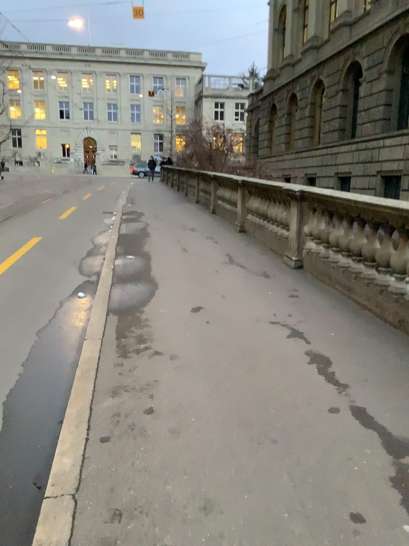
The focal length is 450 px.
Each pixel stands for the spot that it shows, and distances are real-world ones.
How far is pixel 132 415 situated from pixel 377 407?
1473mm

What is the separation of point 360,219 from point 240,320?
1651mm

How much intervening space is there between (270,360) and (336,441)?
1026mm

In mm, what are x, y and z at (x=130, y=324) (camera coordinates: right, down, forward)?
(-680, 527, 4156)

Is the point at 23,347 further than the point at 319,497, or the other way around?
the point at 23,347

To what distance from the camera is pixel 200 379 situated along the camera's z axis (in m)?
3.13

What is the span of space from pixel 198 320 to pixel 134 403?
1507 millimetres

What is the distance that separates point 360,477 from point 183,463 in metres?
0.86

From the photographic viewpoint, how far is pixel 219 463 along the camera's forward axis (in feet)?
7.46

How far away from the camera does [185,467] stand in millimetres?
2240

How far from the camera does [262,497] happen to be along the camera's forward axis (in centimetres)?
204

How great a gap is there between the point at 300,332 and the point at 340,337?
1.10 ft

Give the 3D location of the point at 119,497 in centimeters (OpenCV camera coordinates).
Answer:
(-38, 104, 204)

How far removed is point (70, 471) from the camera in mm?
2225

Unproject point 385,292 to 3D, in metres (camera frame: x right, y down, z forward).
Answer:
(1.67, 0.23, 4.14)

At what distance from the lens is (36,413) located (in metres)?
2.86

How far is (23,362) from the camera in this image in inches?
141

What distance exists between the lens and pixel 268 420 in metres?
2.63

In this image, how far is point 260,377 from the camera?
3148 millimetres
